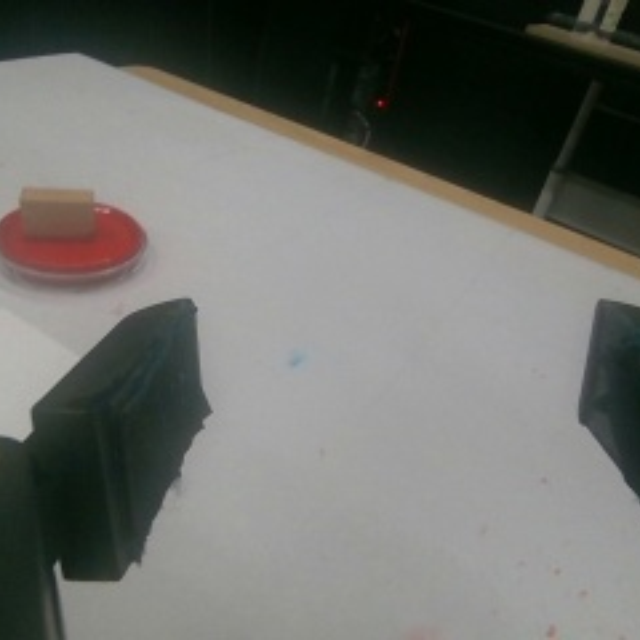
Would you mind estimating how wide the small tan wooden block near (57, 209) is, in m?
0.024 m or so.

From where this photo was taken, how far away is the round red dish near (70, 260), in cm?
Depth: 30.0 cm.

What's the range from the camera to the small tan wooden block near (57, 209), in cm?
30.4 cm, roughly.

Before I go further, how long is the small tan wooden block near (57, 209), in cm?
About 3.6 cm.

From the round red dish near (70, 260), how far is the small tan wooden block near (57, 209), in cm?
My estimate is 2.9 cm.

